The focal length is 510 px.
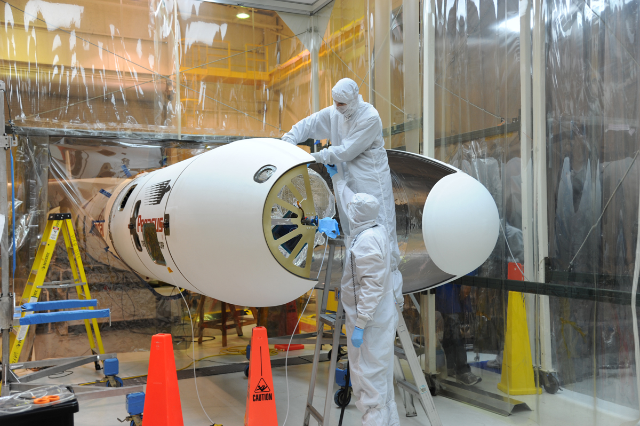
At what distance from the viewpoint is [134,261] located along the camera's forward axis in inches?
182

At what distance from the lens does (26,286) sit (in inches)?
193

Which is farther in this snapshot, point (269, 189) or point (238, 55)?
point (238, 55)

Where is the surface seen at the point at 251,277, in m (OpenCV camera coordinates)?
(-0.38, 0.36, 2.85)

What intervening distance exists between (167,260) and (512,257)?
2.45 meters

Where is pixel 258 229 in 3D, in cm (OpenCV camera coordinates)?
(-33, 9, 276)

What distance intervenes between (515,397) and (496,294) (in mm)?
737

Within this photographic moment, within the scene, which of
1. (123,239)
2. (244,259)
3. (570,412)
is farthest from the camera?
(123,239)

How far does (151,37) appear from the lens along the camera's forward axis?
5949mm

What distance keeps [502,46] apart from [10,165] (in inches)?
191

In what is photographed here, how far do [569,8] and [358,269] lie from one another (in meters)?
2.25

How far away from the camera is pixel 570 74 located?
11.2 ft

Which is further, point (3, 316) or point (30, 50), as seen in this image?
point (30, 50)

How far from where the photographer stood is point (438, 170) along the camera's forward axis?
12.3 feet

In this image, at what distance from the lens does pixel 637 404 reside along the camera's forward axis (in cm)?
302

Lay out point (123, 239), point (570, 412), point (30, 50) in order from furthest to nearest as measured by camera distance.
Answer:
point (30, 50) > point (123, 239) > point (570, 412)

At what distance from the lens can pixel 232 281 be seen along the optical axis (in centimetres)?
290

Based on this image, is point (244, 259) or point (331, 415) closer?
point (244, 259)

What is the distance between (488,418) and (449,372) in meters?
0.61

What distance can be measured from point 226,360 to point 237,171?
10.8 feet

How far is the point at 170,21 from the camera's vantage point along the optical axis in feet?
19.8

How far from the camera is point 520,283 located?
371cm

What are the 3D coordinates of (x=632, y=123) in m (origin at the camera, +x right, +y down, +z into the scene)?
(1.89, -0.54, 3.11)
